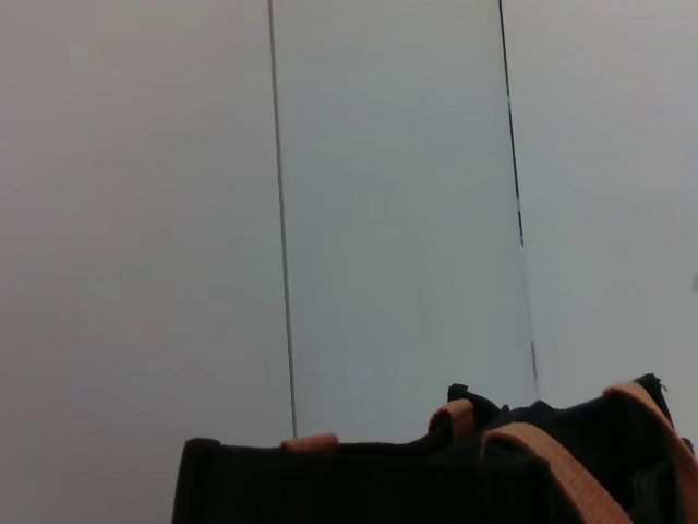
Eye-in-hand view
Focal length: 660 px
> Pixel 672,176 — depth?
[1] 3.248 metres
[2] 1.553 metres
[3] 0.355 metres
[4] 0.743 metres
4
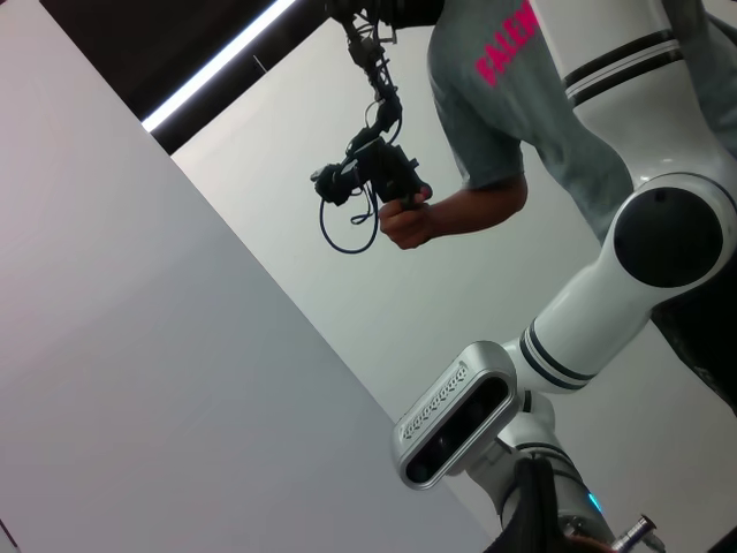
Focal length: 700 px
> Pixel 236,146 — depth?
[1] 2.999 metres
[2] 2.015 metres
1
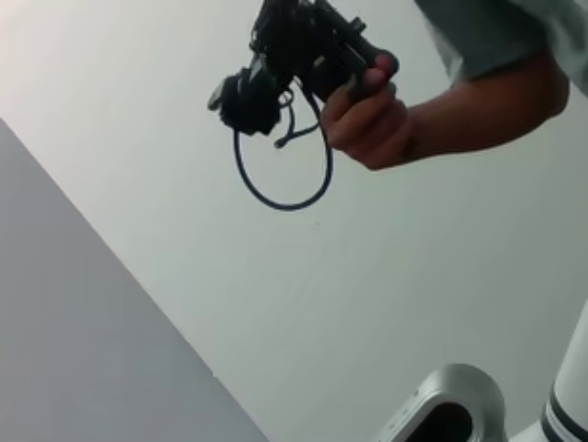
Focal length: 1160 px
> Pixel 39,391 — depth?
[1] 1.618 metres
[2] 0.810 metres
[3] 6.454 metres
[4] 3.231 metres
2
